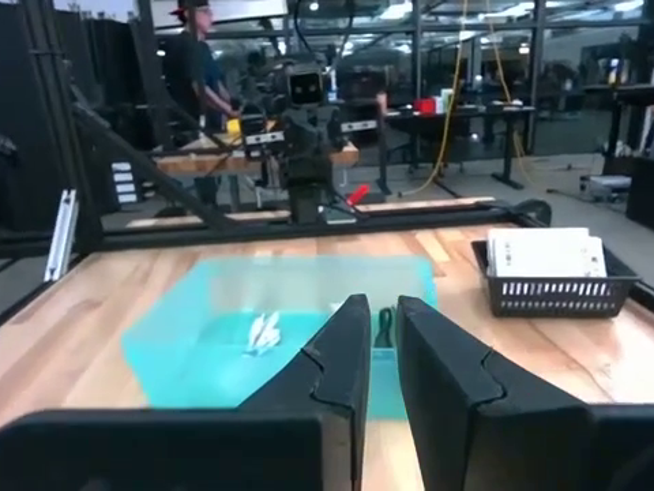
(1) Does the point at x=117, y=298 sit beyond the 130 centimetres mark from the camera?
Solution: No
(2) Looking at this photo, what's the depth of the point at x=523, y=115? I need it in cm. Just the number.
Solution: 416.8
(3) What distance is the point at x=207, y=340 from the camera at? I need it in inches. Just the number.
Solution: 18.5
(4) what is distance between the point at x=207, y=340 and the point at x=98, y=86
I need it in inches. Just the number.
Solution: 115.1
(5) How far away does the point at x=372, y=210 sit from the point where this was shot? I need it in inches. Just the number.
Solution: 32.5
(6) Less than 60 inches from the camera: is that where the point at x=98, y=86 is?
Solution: No
